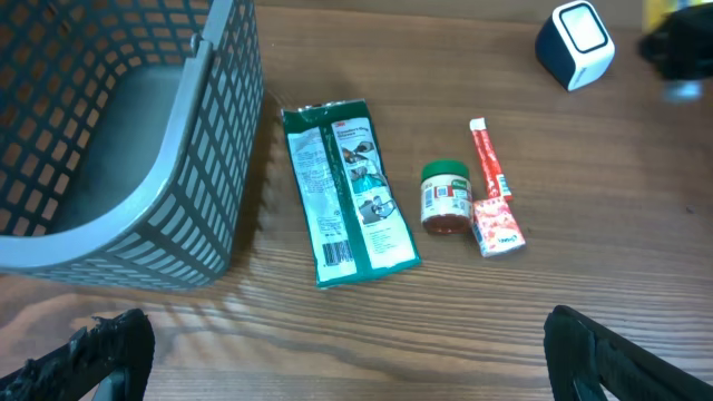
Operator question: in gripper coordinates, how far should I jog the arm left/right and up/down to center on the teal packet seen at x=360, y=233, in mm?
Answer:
right: 4 mm / down: 181 mm
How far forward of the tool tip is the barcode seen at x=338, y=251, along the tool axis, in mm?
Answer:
326 mm
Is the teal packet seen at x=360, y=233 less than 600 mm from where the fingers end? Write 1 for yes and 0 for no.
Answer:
1
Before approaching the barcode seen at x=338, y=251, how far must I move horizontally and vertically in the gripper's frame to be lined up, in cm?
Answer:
left: 2.6 cm / down: 19.5 cm
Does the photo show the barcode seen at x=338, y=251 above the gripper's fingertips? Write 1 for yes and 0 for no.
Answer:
1
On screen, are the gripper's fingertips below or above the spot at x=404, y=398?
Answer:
above
